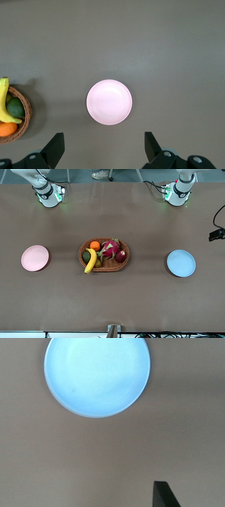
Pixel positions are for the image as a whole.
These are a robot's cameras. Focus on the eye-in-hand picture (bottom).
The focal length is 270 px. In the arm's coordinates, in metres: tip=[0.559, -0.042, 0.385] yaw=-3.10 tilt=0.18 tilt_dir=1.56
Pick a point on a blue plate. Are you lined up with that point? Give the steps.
Blue plate: at (98, 364)
Where the gripper would land: (86, 375)
Offset right in the image ~ 0.023 m
Offset up in the image ~ 0.023 m
Image right, in the arm's axes = (cos(yaw), sin(yaw)) = (cos(-3.10), sin(-3.10)) = (-0.999, -0.042)
Image up, in the arm's axes = (-sin(yaw), cos(yaw)) = (0.042, -0.999)
Move = offset right * image right + offset up * image up = 0.023 * (-0.999, -0.042) + 0.023 * (0.042, -0.999) = (-0.022, -0.024) m
Target = tip + move = (0.559, -0.042) + (-0.022, -0.024) = (0.537, -0.066) m
Length of the move = sqrt((-0.022)**2 + (-0.024)**2) = 0.033 m
Lined up (within 0.02 m)? 0.033 >= 0.02, so no
